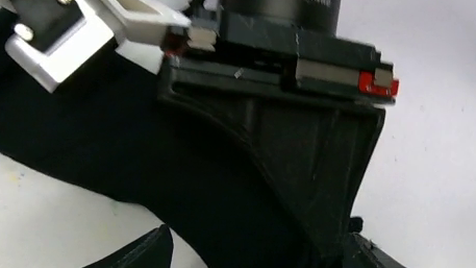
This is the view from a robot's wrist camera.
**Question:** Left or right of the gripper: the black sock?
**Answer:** left

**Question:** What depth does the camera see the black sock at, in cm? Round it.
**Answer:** 22

